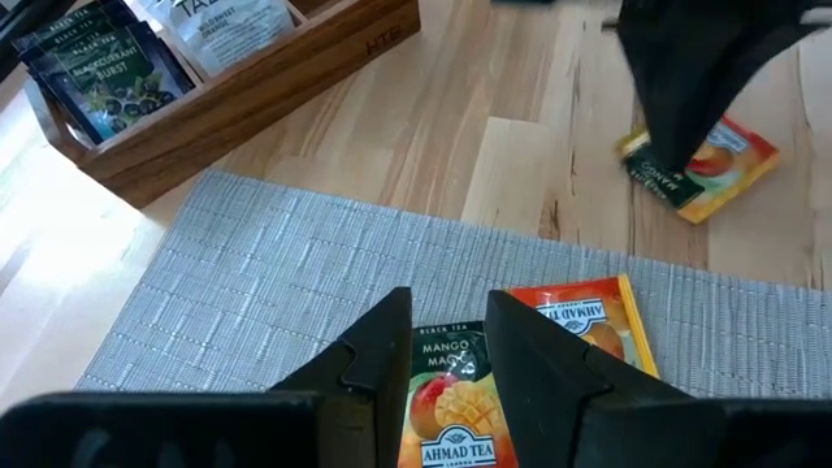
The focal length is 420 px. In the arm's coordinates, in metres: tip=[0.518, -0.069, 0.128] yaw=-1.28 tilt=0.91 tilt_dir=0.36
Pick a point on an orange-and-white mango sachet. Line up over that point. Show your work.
Orange-and-white mango sachet: at (449, 410)
Where the gripper would land: (461, 396)
Offset right in the image ≈ -0.007 m
Offset up in the image ≈ -0.005 m
Image right, in the arm's axes = (cos(yaw), sin(yaw)) = (cos(-1.28), sin(-1.28)) = (0.287, -0.958)
Image up, in the arm's axes = (-sin(yaw), cos(yaw)) = (0.958, 0.287)
Move = offset right * image right + offset up * image up = -0.007 * (0.287, -0.958) + (-0.005) * (0.958, 0.287) = (-0.007, 0.005) m
Target = tip + move = (0.518, -0.069) + (-0.007, 0.005) = (0.511, -0.064) m
Length of the move = sqrt((-0.007)^2 + 0.005^2) = 0.009 m
Lined up before moving (within 0.02 m)? 0.009 < 0.02, so yes
